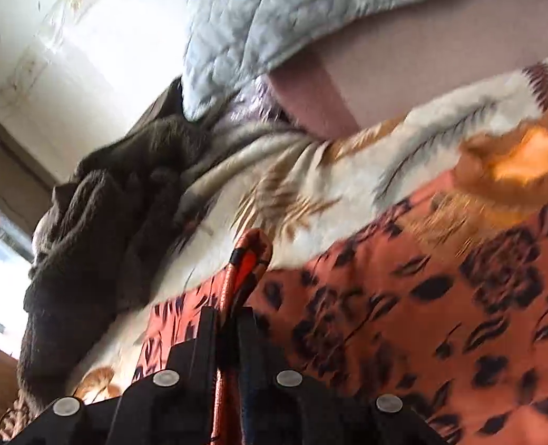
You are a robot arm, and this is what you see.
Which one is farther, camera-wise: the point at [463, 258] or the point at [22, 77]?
The point at [22, 77]

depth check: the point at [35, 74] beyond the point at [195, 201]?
Yes

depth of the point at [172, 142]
20.5in

